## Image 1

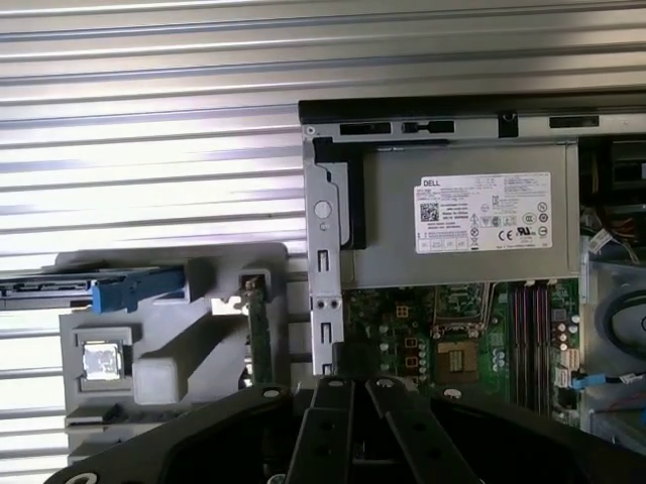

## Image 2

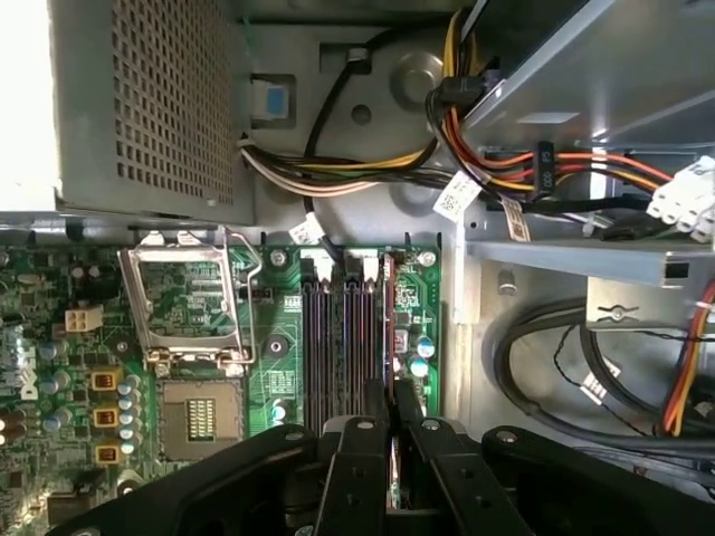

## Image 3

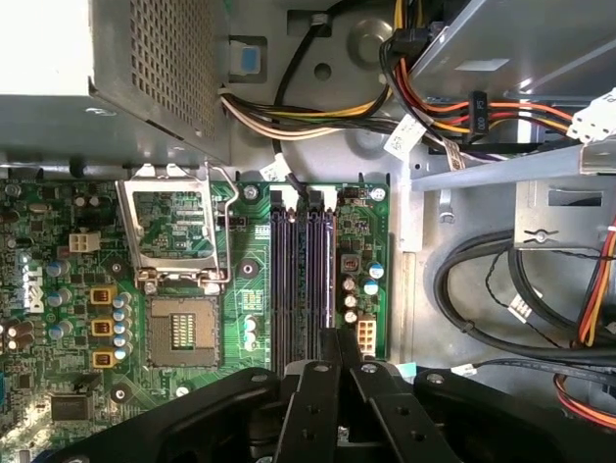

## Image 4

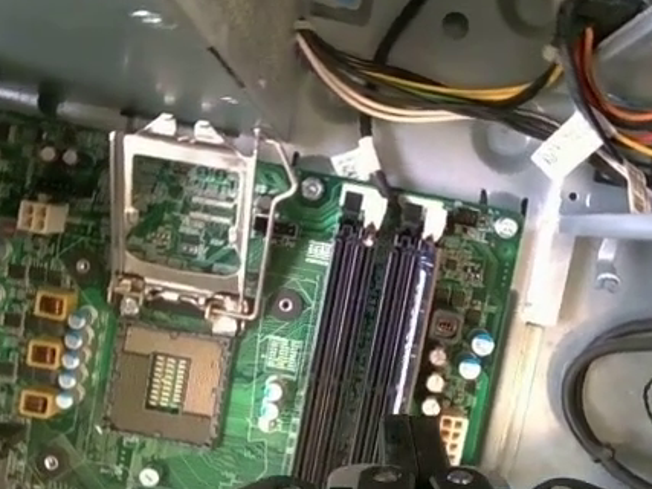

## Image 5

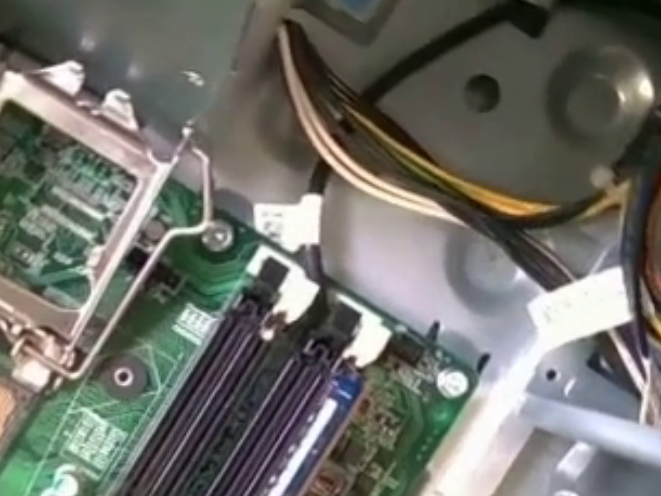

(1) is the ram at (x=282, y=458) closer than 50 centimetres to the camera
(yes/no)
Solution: yes
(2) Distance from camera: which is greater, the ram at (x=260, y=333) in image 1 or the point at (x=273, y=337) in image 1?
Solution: the point at (x=273, y=337) in image 1
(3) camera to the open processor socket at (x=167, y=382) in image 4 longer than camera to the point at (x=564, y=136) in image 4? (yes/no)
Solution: yes
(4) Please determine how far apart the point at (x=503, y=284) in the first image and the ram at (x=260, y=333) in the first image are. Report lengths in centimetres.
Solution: 22.6 centimetres
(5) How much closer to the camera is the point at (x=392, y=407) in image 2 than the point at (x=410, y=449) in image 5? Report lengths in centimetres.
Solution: 7.6 centimetres
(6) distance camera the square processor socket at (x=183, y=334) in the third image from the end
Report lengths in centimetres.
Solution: 22.5 centimetres
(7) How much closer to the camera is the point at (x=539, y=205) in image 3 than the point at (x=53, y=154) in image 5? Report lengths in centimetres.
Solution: 3.2 centimetres
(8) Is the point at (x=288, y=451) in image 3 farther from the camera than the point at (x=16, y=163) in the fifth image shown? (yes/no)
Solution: no
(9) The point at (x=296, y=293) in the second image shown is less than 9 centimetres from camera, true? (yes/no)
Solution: no
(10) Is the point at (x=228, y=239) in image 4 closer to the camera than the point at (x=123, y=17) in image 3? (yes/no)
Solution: no
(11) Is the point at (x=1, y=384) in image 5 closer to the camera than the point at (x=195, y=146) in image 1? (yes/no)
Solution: yes
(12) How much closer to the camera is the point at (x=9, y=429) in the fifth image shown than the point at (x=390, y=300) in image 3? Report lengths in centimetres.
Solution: 3.1 centimetres
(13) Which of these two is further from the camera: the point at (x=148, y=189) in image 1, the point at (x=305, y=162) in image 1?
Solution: the point at (x=148, y=189) in image 1
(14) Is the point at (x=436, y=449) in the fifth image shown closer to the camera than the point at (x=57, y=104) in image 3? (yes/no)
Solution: no
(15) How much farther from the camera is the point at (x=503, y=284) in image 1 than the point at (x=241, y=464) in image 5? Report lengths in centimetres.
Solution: 15.6 centimetres
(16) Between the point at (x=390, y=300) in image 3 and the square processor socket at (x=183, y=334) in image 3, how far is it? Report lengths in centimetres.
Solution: 12.5 centimetres
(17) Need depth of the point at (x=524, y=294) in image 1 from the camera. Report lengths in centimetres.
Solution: 36.5 centimetres
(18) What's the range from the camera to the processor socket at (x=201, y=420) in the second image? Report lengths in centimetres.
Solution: 21.9 centimetres
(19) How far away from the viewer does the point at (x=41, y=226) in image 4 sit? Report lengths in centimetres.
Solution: 21.7 centimetres
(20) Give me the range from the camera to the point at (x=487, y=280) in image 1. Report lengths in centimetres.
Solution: 22.6 centimetres
